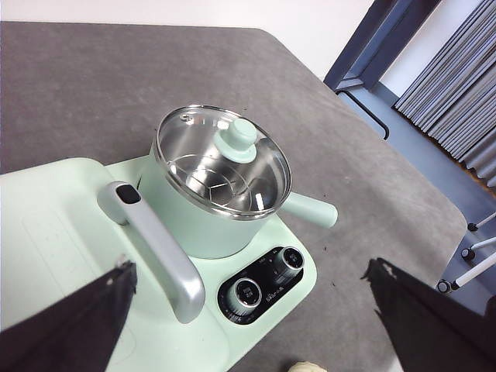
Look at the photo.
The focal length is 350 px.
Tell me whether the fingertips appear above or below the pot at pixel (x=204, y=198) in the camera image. The fingertips appear below the pot at pixel (x=204, y=198) in the camera image.
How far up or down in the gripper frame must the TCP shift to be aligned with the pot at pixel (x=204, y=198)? Go 0.056 m down.
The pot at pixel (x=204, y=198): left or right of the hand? Left, judging by the image.
